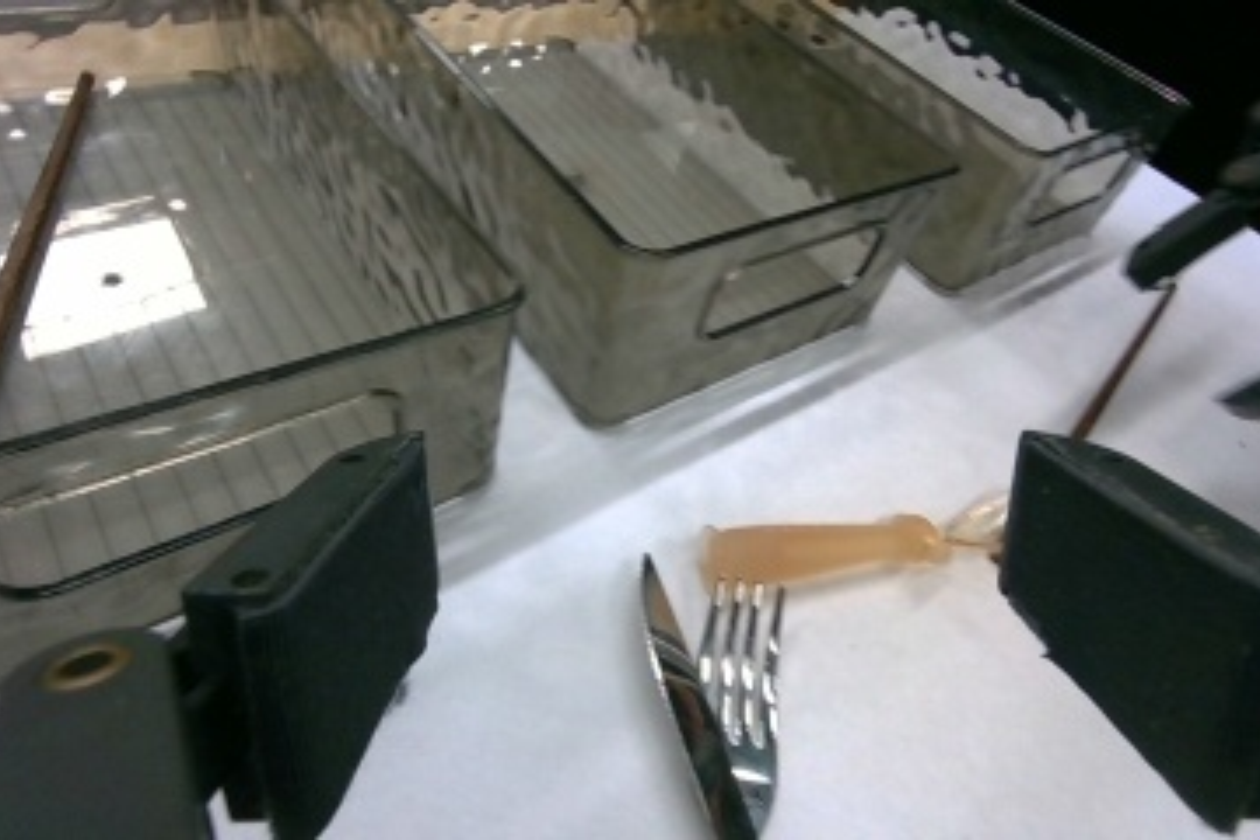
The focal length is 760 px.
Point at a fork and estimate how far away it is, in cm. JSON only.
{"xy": [736, 659], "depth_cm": 21.6}
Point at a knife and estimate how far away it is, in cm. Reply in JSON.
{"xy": [673, 670], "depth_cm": 20.1}
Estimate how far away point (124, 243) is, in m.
0.263
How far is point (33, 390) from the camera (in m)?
0.219
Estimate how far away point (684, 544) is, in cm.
23.7
